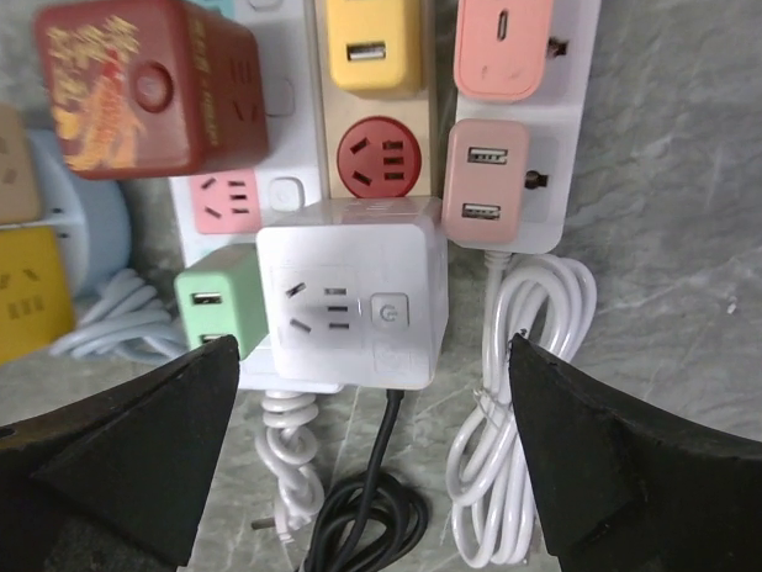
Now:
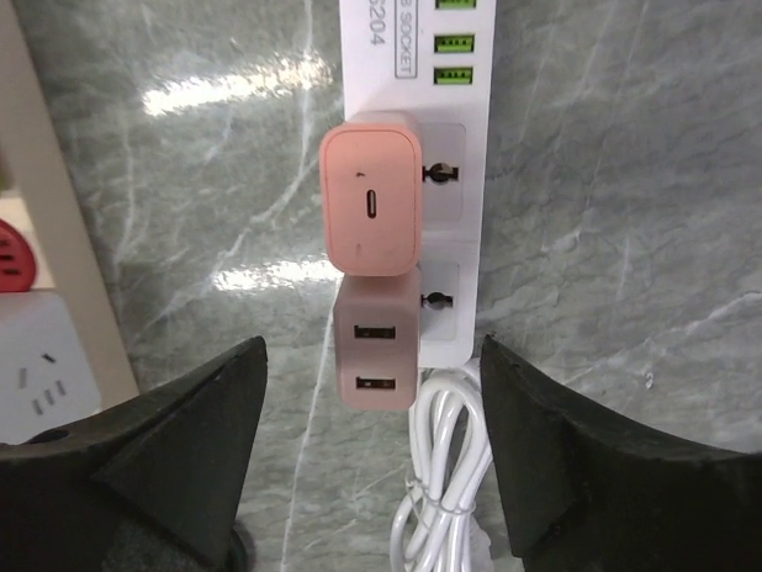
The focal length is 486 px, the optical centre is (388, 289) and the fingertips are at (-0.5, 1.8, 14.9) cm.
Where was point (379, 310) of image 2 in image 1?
[494, 134]
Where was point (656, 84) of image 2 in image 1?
out of view
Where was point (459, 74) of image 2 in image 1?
out of view
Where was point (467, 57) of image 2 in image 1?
out of view
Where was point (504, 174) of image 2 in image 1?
[602, 74]
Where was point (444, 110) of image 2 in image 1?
out of view
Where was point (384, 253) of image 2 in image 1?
[507, 76]
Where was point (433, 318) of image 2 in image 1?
[526, 198]
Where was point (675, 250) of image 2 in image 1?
out of view
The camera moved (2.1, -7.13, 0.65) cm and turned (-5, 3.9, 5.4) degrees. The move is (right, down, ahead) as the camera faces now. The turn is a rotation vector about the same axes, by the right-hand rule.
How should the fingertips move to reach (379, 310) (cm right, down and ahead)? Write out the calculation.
Match in image 1: (494, 134)
Lens distortion: small
Corrected for the turn = (494, 134) rotated by (5, -3.9, -5.4) degrees = (445, 80)
Shift in y = 80 - 310 = -230 px
Pixels from centre = 80 - 289 = -209 px
Depth = (focal length × move down - pixels from centre × move ahead) / shift = (486 × (-7.13) - (-209) × 0.65) / (-230) = (-3465.18 - (-135.85)) / (-230) = -3329.33 / (-230) = 14.5 cm
Right of the camera = (x - centre x) × depth / focal length = (379 - 388) × 14.5 / 486 = -0.3 cm
Down from the camera = (y - centre y) × depth / focal length = (310 - 289) × 14.5 / 486 = 0.6 cm
From the fingertips = (right, down, depth) - fingertips = (-0.3, 0.6, 14.5) - (-0.5, 1.8, 14.9) = (0.2, -1.2, -0.4) cm
Between the fingers? maybe
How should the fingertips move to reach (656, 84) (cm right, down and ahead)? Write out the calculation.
Match in image 1: out of view, so can't triangulate
Depth ≈ 17.8 cm
Right of the camera ≈ 10.0 cm
Down from the camera ≈ -7.6 cm
From the fingertips = (right, down, depth) - fingertips = (10.0, -7.6, 17.8) - (-0.5, 1.8, 14.9) = (10.5, -9.4, 2.9) cm
Between the fingers? no
